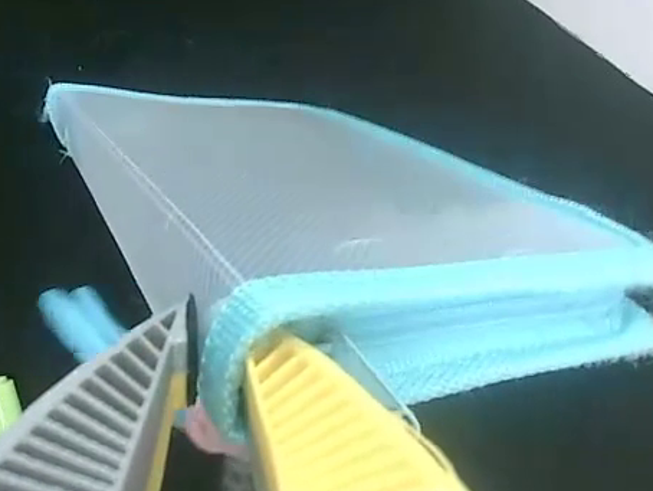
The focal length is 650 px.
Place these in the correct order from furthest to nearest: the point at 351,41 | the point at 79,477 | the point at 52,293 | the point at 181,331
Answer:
1. the point at 351,41
2. the point at 52,293
3. the point at 181,331
4. the point at 79,477

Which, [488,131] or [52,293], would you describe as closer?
[52,293]

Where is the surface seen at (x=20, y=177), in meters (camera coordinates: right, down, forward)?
(-0.145, -0.032, 0.299)

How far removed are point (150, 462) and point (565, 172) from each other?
452 mm

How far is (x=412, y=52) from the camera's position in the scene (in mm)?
461

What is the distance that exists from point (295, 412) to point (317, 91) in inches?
12.86

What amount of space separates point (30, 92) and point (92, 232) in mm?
77

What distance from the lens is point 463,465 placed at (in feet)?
1.213

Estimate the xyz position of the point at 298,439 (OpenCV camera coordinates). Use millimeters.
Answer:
(-4, 30, 100)

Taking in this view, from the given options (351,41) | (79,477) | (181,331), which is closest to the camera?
(79,477)

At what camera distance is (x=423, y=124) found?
1.453ft

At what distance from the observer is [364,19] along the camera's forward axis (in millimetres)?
449

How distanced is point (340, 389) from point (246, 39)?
1.075ft

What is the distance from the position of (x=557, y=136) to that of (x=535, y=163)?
4.0cm

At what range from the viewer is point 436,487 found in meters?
0.087

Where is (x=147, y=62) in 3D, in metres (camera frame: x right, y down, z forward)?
(-0.100, -0.102, 0.354)

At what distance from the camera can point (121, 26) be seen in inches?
13.89

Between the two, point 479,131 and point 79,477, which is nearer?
point 79,477

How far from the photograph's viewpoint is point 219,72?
0.377 metres

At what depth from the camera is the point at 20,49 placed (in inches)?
12.54

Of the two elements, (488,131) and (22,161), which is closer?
(22,161)

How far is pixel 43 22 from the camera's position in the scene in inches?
12.99

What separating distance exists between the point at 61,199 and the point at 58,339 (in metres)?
0.068
